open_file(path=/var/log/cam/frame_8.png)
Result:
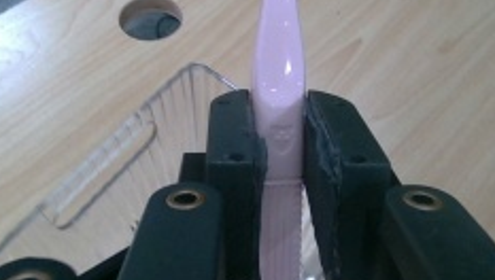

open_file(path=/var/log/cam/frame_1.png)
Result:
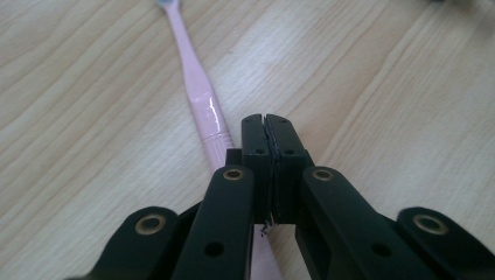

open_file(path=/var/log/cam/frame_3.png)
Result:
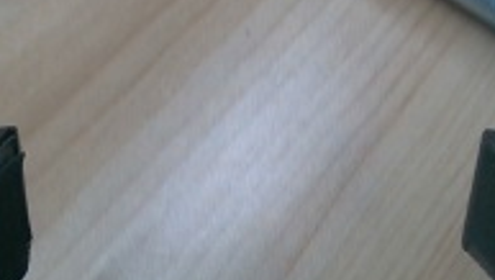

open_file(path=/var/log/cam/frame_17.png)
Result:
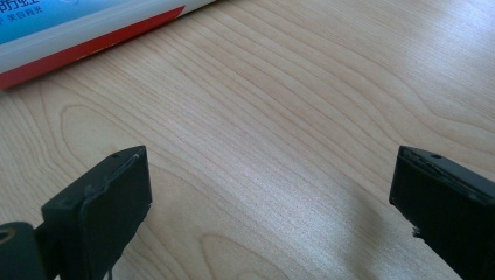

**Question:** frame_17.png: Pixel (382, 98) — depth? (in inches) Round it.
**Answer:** 5 inches.

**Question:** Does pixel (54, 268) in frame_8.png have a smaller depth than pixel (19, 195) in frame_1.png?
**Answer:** Yes.

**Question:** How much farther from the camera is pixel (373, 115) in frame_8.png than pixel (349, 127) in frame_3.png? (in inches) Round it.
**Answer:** 7 inches.

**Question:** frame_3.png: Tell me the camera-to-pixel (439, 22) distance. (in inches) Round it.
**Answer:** 7 inches.

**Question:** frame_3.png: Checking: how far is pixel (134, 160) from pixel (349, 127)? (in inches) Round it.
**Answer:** 2 inches.

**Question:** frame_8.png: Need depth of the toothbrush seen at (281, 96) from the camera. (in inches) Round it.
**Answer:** 4 inches.

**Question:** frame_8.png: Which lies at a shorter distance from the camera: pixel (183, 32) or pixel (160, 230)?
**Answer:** Pixel (160, 230).

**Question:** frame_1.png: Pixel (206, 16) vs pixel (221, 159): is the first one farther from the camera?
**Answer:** Yes.

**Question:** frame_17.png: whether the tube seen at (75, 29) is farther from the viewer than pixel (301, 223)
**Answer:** Yes.

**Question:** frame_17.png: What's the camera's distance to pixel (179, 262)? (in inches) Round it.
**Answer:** 4 inches.

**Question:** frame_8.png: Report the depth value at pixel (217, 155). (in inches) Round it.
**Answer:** 3 inches.

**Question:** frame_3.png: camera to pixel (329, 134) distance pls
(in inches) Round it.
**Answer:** 6 inches.

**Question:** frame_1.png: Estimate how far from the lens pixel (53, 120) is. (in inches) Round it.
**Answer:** 4 inches.

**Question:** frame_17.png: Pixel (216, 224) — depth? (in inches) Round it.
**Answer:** 4 inches.

